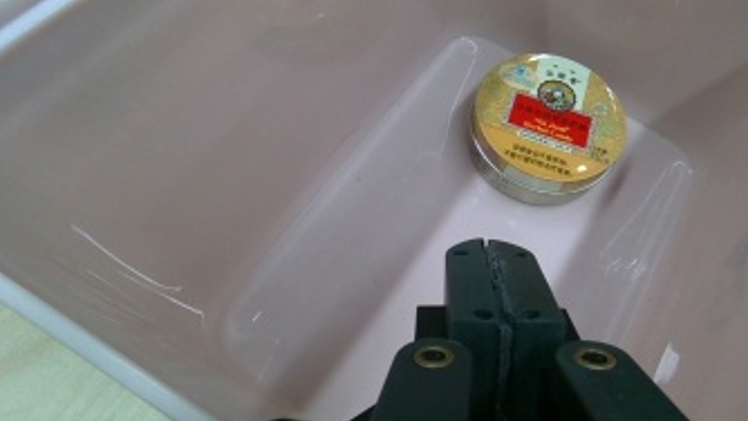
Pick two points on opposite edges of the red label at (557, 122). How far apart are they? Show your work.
Real size ≈ 3.5 cm
Opposite edges: (511, 107), (588, 133)
Apparent size = √((588 − 511)² + (133 − 107)²) = 81 px
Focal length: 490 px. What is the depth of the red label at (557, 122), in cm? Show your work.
Distance from the camera = focal length × real size / apparent size = 490 × 3.5 / 81 = 21.2 cm
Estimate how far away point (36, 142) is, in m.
0.101
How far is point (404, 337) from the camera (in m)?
0.195
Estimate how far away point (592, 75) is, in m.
0.222
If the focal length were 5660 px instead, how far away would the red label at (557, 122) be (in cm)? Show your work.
Distance from the camera = focal length × real size / apparent size = 5660 × 3.5 / 81 = 244.6 cm
